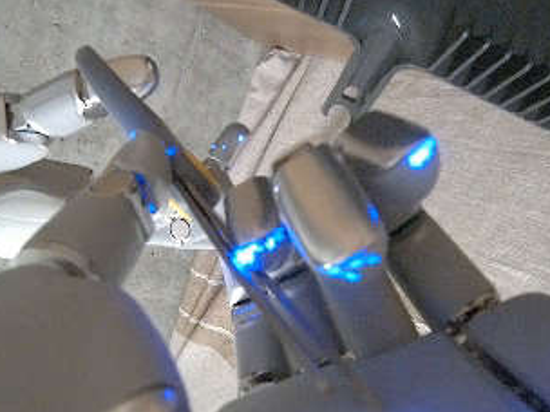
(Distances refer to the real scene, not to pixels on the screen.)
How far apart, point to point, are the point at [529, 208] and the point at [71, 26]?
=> 72.9 cm
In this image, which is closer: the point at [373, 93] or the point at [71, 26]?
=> The point at [373, 93]
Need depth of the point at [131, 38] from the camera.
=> 75.9 cm
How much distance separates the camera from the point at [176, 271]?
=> 100.0 cm
